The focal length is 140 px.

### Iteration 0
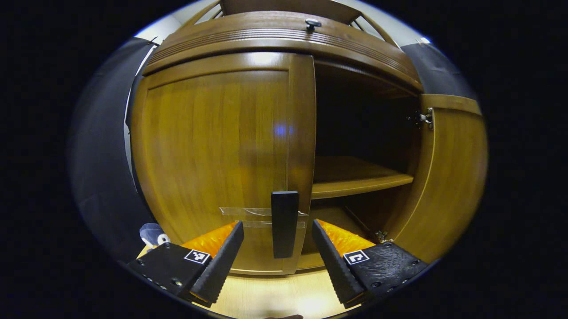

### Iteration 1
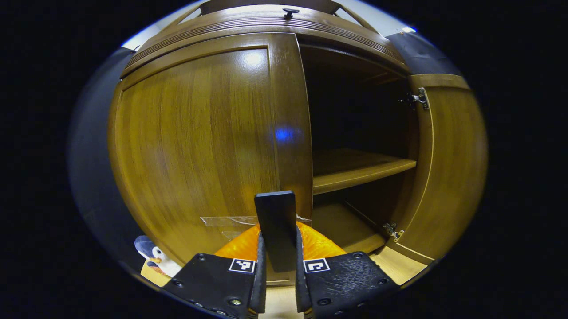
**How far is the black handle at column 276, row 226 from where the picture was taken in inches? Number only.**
4.3

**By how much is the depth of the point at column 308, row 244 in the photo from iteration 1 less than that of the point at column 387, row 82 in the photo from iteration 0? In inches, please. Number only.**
2.1

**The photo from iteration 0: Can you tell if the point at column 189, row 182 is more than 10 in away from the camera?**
nope

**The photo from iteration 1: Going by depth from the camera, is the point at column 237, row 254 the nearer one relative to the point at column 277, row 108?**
yep

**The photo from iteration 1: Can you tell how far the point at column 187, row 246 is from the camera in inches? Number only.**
5.7

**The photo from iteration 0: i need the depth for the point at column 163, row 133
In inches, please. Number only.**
5.1

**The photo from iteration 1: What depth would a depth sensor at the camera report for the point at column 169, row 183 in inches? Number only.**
4.7

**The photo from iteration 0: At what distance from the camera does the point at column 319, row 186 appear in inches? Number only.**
7.6

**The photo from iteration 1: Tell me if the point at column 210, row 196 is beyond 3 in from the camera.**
yep

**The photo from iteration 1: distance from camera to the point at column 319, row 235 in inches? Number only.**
4.1

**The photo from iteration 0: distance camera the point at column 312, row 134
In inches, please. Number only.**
5.8

